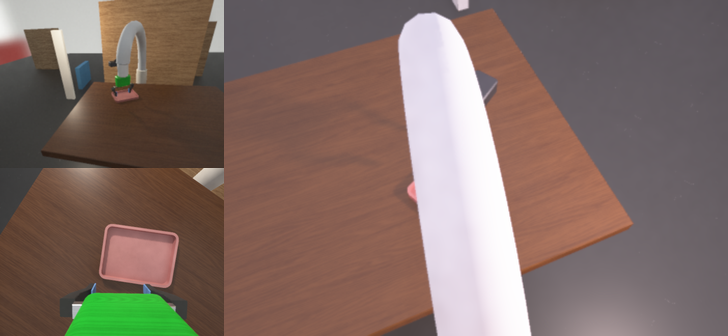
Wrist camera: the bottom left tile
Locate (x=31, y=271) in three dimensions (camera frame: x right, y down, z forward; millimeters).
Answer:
(-161, 39, 189)

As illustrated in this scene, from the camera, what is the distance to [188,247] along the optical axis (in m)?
0.18

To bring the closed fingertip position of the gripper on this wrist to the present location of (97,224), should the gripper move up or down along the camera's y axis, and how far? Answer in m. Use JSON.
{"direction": "up", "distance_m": 0.108}

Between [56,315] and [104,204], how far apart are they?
0.795 ft

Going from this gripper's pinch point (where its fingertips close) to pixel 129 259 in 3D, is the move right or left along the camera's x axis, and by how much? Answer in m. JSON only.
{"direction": "right", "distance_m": 0.023}

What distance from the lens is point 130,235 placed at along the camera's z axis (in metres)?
0.18

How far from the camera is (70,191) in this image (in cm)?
18.2

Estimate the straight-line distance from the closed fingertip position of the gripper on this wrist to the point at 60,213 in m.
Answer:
0.18

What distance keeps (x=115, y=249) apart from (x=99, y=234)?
0.04 m

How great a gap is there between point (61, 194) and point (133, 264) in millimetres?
194

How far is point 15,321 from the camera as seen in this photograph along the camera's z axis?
19.3cm

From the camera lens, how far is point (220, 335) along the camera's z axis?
0.609ft

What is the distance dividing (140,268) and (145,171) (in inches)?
7.27

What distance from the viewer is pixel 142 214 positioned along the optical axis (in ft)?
0.59

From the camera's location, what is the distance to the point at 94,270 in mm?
186

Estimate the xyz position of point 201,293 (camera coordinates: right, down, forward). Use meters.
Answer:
(0.175, 0.081, 0.184)

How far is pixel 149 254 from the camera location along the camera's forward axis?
0.591 feet

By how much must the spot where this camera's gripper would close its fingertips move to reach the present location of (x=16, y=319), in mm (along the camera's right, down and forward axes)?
(-207, 85, 53)

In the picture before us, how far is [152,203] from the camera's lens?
18.0 centimetres

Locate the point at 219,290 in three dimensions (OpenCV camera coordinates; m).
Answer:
(0.210, 0.075, 0.183)

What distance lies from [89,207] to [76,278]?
0.468 feet

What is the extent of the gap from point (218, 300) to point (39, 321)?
0.36 meters
